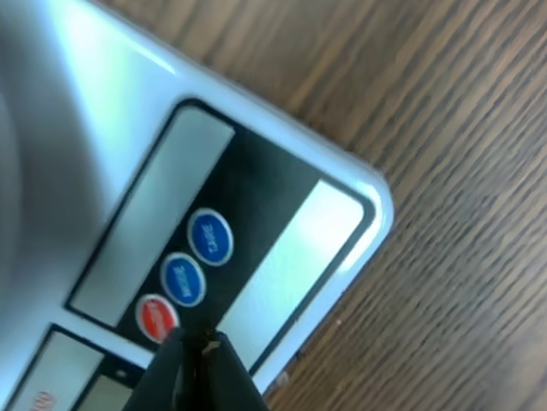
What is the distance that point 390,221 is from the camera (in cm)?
12.6

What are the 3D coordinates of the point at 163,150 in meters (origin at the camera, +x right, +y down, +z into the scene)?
(-0.027, -0.013, 0.114)

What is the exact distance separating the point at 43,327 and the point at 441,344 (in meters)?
0.114

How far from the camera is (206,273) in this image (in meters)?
0.126

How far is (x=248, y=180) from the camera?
11.8 centimetres

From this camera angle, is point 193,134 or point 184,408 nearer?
point 184,408

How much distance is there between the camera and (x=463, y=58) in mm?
126

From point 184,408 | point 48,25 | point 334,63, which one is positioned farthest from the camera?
point 334,63

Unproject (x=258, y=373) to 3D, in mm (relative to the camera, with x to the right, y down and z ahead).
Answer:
(-5, 47, 138)

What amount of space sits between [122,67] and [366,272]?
0.088 metres

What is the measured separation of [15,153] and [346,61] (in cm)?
8.7

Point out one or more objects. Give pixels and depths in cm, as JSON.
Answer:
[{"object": "red button", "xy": [157, 315], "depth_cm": 12.9}, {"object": "scale", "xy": [116, 82], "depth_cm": 10.9}]

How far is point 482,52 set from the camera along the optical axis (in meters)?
0.126

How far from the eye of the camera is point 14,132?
110 mm

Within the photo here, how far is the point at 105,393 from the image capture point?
13.7cm

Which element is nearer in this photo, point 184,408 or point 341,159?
point 184,408

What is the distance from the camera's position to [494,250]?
0.462 ft

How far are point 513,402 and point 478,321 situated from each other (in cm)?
2.9
